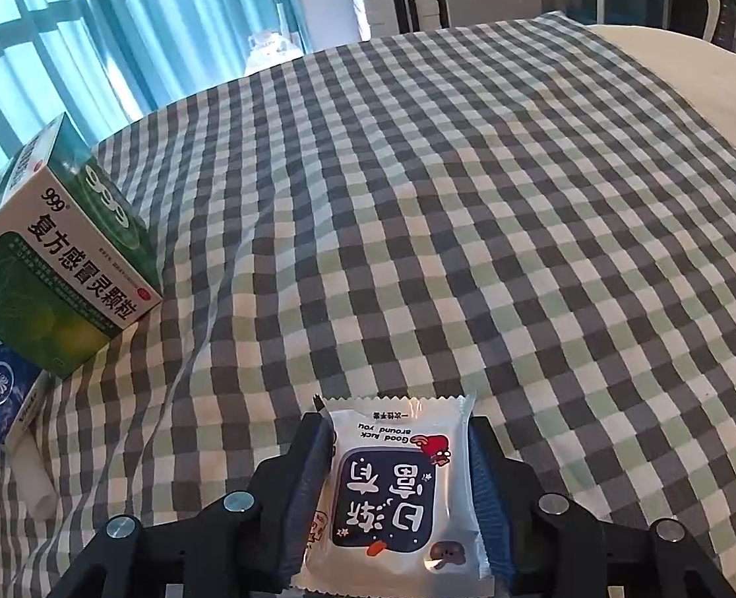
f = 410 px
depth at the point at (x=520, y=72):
0.23 m.
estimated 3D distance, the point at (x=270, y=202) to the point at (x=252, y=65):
1.32 m.
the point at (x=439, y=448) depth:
0.11 m.
